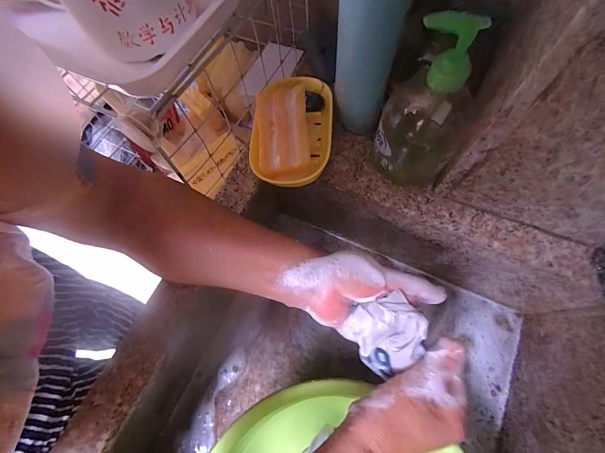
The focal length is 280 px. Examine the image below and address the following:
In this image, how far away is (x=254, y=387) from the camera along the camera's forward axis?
1.511 feet

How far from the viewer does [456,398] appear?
23.1 centimetres

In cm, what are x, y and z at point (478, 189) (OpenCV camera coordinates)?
(18.5, -3.9, 29.4)

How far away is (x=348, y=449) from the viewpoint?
21.9 cm

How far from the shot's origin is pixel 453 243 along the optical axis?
371mm

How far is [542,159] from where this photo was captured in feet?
0.753

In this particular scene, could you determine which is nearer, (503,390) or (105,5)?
(105,5)

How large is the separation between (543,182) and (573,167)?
28mm

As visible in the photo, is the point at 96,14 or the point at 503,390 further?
the point at 503,390

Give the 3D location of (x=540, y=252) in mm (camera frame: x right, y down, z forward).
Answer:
(255, 28, 299)

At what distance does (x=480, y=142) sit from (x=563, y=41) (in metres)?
0.089

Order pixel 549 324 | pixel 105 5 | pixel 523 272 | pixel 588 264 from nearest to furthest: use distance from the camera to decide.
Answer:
pixel 105 5
pixel 588 264
pixel 523 272
pixel 549 324

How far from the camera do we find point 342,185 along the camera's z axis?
1.124 feet

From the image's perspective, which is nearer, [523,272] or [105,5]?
[105,5]

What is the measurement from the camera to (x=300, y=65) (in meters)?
0.437

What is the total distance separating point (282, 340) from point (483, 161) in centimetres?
39.5

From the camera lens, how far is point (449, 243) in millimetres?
377

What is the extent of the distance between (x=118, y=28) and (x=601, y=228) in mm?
468

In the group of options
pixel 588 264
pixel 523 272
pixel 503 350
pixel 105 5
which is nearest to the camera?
pixel 105 5

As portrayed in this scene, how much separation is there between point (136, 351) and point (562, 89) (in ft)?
1.351

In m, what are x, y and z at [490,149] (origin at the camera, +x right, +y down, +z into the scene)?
(0.163, -0.067, 0.243)

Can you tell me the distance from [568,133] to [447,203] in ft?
0.434

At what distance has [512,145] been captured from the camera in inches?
9.09
